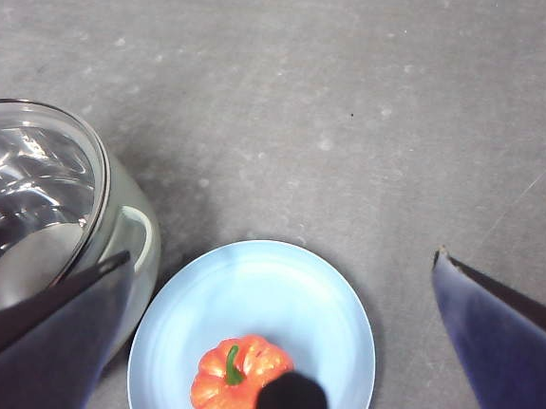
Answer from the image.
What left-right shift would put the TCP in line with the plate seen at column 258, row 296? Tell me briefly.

For the plate seen at column 258, row 296: 2.4 cm left.

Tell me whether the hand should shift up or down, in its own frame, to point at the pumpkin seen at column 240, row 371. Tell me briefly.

Shift down.

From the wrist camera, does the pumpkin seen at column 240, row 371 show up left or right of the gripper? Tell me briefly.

From what I can see, left.

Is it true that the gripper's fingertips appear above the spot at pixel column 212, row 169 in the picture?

No.

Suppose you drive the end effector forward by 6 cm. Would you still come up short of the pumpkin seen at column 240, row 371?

Yes.

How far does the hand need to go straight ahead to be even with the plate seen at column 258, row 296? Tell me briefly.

21.5 cm forward.

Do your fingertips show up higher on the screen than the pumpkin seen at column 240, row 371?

Yes.

